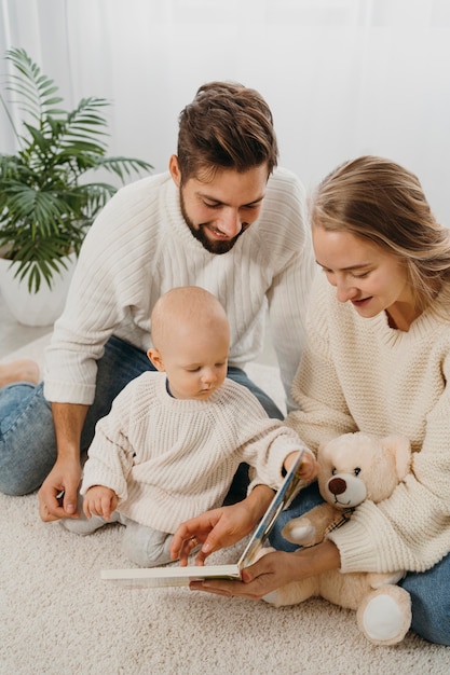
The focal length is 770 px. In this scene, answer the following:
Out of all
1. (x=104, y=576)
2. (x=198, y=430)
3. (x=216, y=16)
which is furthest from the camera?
(x=216, y=16)

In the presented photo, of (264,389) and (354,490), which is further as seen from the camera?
(264,389)

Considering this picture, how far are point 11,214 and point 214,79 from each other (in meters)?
0.94

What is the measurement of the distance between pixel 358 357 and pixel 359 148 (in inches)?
52.0

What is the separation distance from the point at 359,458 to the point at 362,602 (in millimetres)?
264

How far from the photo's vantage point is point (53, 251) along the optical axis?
2516 millimetres

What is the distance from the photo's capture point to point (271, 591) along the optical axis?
4.74 ft

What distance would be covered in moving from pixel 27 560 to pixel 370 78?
6.15 ft

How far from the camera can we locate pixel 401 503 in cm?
143

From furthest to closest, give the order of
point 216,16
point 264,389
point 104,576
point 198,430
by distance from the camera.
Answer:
point 216,16 → point 264,389 → point 198,430 → point 104,576

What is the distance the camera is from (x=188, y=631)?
1460 mm

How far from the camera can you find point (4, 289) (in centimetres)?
270

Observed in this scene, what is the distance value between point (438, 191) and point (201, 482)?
1540 millimetres

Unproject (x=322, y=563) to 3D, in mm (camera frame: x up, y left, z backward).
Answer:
(-421, -181, -1436)

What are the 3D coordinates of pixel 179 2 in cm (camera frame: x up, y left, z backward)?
(121, 16, -278)

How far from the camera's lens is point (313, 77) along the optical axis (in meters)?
2.65

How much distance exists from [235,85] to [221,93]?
6 centimetres

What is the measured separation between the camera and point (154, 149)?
3.04 meters

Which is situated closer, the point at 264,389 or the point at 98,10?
the point at 264,389

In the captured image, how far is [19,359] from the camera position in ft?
7.39

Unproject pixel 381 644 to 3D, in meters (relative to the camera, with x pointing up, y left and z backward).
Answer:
(-0.56, -0.29, -1.41)

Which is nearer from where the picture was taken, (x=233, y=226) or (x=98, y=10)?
(x=233, y=226)

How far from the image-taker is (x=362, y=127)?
266 centimetres
